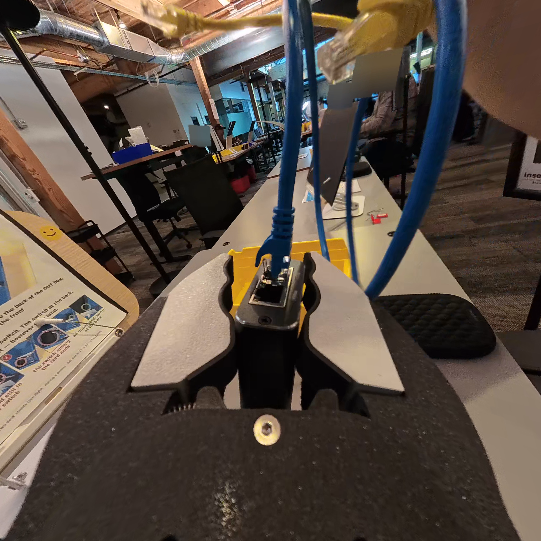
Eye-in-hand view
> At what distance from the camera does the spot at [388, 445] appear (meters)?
0.047 m, roughly.
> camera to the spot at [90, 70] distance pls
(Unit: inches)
The spot at [90, 70] sits about 176.5 in away.
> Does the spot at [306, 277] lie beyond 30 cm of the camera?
no
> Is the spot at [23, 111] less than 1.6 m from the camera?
no
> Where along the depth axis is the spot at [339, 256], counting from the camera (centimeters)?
Roughly 51.3 cm from the viewpoint.
